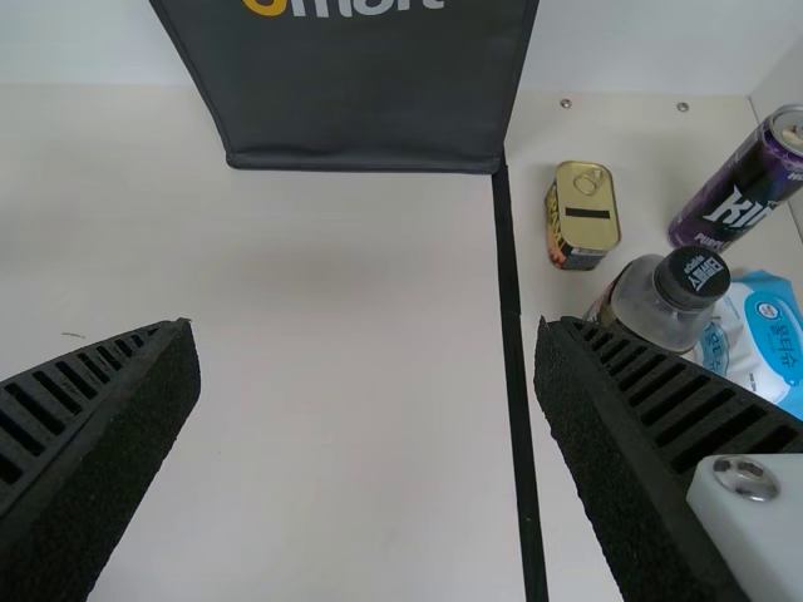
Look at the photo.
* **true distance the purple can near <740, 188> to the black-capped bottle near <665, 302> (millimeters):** 182
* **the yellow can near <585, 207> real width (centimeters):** 7
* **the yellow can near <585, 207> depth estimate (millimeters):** 474
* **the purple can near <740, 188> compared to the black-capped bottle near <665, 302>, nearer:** black-capped bottle
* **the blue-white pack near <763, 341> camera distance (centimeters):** 41
